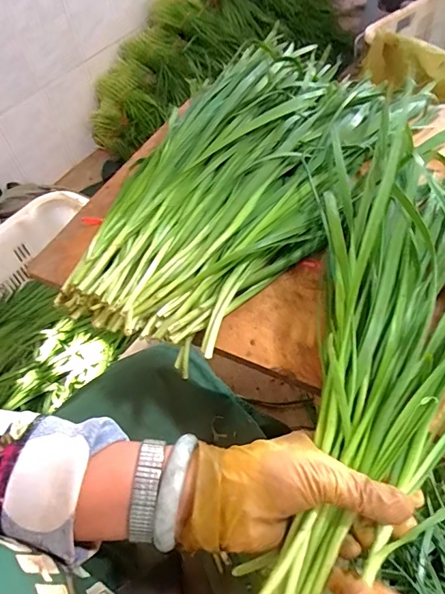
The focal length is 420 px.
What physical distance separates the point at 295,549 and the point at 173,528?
7.7 centimetres

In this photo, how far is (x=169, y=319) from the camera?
0.368 meters

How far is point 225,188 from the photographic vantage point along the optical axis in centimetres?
42.4

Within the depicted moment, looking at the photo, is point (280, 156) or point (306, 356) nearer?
point (306, 356)

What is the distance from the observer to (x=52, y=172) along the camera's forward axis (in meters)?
1.497

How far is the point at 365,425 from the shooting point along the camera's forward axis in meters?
0.285

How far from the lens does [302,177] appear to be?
0.442 meters

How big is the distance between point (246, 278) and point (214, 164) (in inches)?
5.65

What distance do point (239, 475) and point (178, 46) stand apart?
1518 mm

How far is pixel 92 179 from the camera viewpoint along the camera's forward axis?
5.317ft

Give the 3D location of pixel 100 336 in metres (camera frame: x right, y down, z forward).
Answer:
(-0.231, 0.076, 0.793)

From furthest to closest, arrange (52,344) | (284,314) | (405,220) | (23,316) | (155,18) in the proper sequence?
1. (155,18)
2. (23,316)
3. (52,344)
4. (284,314)
5. (405,220)

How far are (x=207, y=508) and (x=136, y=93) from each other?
1.427 meters

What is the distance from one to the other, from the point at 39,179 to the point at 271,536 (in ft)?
4.892

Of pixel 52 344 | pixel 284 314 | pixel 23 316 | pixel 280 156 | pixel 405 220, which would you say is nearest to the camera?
pixel 405 220

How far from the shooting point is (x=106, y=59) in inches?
55.11

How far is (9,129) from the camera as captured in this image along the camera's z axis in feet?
4.225

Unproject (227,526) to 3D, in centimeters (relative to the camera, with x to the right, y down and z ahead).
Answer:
(0.3, 13.7, 25.0)

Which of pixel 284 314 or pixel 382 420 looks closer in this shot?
pixel 382 420

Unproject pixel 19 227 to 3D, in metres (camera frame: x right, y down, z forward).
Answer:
(-0.419, -0.143, 0.863)

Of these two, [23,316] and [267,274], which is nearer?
[267,274]

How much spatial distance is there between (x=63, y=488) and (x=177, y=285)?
0.190 m

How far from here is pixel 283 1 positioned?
1.568 meters
